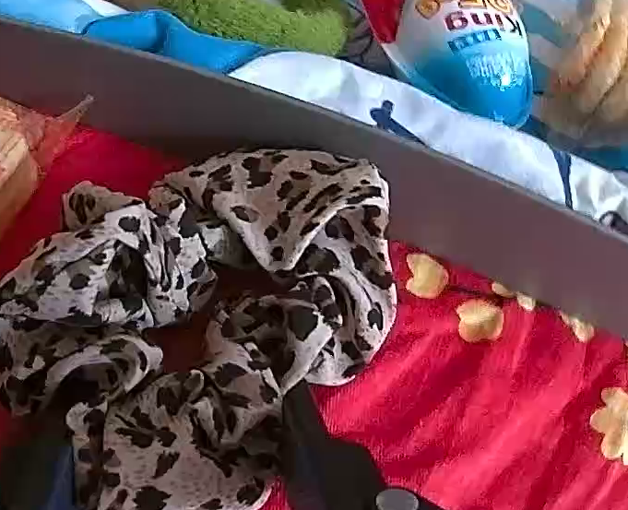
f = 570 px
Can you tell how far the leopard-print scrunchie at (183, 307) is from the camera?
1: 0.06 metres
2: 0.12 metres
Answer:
2: 0.12 metres
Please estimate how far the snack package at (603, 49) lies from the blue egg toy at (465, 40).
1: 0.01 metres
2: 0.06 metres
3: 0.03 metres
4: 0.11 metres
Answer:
2: 0.06 metres
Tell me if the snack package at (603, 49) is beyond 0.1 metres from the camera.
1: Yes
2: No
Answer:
1: Yes
